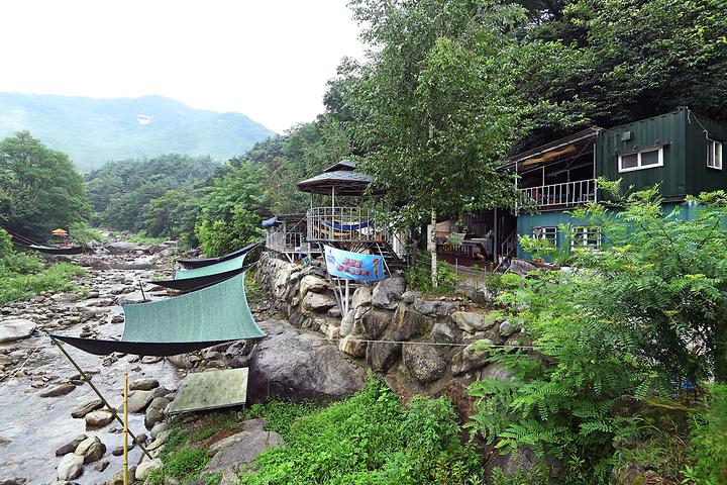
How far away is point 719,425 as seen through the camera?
1983 millimetres

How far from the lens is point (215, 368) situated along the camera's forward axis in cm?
923

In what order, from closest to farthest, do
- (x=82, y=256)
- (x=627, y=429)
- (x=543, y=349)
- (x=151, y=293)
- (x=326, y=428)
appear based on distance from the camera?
(x=627, y=429) < (x=543, y=349) < (x=326, y=428) < (x=151, y=293) < (x=82, y=256)

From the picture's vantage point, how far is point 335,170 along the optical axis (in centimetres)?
971

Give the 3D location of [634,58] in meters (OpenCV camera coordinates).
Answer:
(8.59, -5.84, 10.31)

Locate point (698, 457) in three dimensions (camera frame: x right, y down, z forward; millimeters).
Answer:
(2198, 1409, 2137)

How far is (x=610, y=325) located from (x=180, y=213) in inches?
1654

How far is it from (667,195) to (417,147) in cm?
744

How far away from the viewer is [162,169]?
55.8 m

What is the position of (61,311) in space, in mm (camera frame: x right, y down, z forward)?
(-13742, 3143, 14789)

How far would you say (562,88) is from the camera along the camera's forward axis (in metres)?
11.2

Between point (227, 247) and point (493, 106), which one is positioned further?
point (227, 247)

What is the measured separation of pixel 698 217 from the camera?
110 inches

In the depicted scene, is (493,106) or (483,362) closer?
(483,362)

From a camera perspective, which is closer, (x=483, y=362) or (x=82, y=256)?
(x=483, y=362)

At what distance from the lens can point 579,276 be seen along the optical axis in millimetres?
3182

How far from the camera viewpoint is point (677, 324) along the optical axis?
2307 millimetres

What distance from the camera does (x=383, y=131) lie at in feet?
20.9

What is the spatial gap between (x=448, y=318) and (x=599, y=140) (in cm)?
819

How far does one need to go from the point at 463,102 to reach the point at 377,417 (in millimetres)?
5630

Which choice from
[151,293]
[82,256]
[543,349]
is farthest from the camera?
[82,256]

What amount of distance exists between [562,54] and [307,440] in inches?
507

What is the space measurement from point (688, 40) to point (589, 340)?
12.0 m
